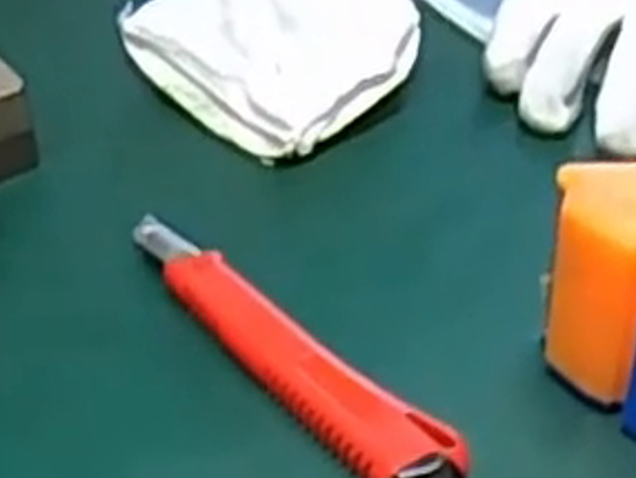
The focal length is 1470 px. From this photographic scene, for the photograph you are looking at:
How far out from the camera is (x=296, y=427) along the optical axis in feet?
1.273

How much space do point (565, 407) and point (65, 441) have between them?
0.133 m

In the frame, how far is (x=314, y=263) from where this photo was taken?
17.60 inches

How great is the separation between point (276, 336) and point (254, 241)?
0.060m

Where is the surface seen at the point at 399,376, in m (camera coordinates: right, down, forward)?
(0.022, 0.038, 0.406)

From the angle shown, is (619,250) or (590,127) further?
(590,127)

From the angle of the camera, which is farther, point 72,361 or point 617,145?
point 617,145

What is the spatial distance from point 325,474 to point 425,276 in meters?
0.084

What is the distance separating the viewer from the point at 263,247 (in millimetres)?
453

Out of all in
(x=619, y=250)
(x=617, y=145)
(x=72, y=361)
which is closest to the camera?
(x=619, y=250)

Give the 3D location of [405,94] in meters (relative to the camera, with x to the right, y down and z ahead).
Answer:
(0.030, -0.049, 0.502)

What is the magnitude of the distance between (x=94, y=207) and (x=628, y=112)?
0.174 m

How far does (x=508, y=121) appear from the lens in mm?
489

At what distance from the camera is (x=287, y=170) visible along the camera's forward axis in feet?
1.585

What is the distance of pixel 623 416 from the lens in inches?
14.92

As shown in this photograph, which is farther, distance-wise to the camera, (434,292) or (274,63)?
(274,63)

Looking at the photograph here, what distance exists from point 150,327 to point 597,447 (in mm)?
132

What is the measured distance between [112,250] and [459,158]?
115mm

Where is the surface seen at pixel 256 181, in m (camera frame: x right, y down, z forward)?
(-0.019, -0.018, 0.478)

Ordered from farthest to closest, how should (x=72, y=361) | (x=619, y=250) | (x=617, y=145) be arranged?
1. (x=617, y=145)
2. (x=72, y=361)
3. (x=619, y=250)

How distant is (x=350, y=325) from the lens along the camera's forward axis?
425 millimetres

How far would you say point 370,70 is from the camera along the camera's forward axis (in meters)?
0.487

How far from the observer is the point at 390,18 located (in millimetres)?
500
